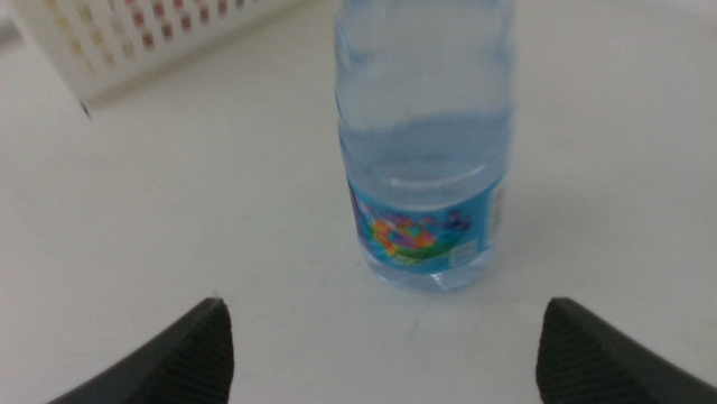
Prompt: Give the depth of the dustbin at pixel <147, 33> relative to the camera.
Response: 371 mm from the camera.

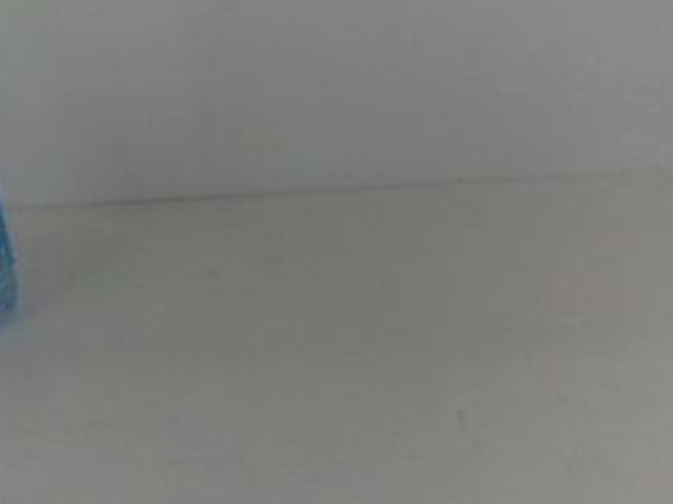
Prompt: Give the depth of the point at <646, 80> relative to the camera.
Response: 638 mm from the camera.

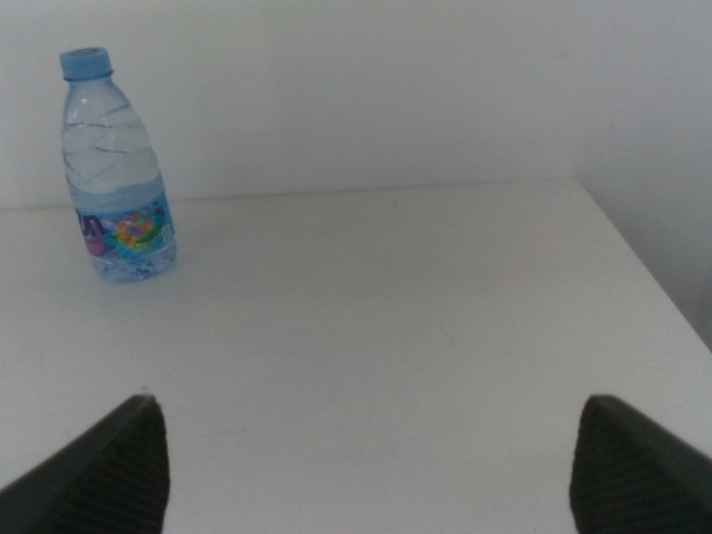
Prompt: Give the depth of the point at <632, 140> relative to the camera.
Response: 640 mm from the camera.

